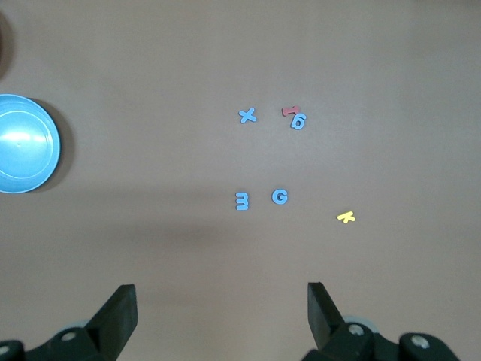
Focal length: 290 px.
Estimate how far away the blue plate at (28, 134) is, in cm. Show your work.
Actual span ≈ 18.3 cm
Opposite edges: (30, 100), (30, 190)
Apparent span = 190 - 100 = 90 px
Depth = focal length * actual span / apparent span = 290 * 18.3 / 90 = 59.0 cm
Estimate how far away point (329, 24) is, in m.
0.58
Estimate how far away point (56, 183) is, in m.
0.62
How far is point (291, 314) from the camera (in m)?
0.64
